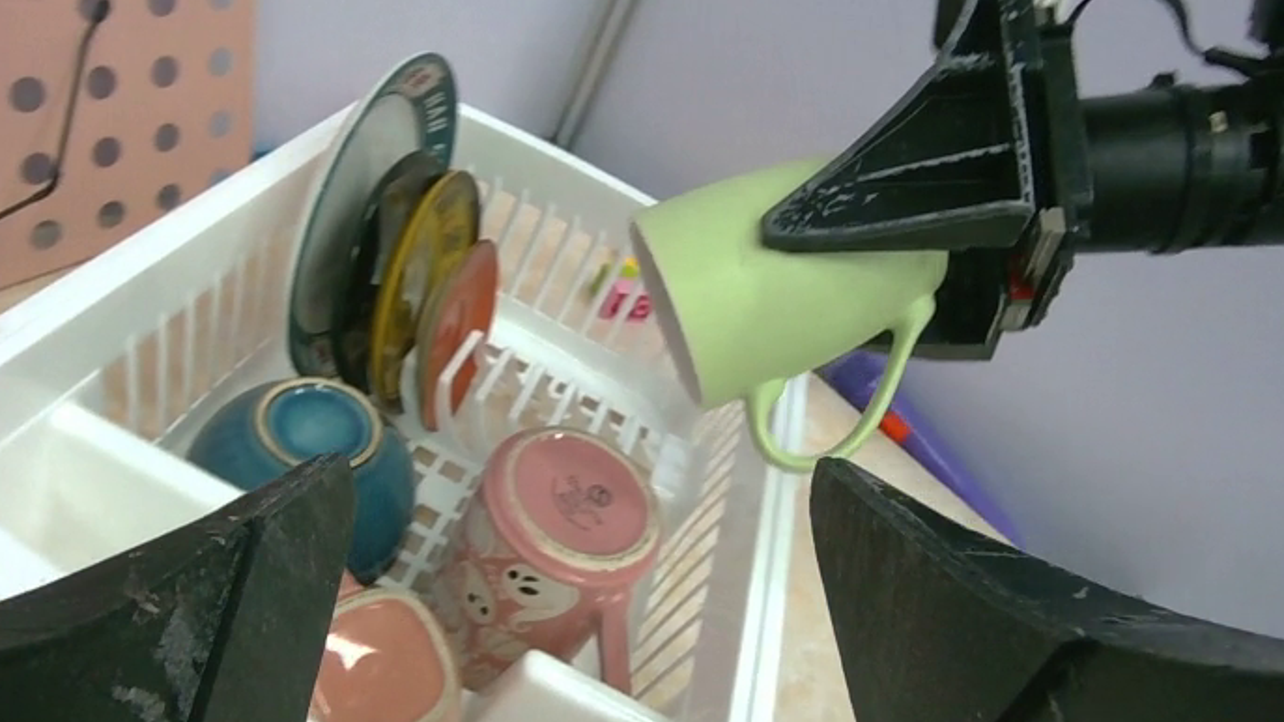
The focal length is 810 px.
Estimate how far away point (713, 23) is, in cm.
78.7
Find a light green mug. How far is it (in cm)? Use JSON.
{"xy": [763, 309], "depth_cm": 27.7}
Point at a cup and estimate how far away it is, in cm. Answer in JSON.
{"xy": [559, 532], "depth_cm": 34.3}
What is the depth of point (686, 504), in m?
0.487
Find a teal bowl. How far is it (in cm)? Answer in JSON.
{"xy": [301, 419], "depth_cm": 39.3}
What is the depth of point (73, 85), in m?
0.435
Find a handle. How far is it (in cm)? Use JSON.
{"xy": [763, 397], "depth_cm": 29.8}
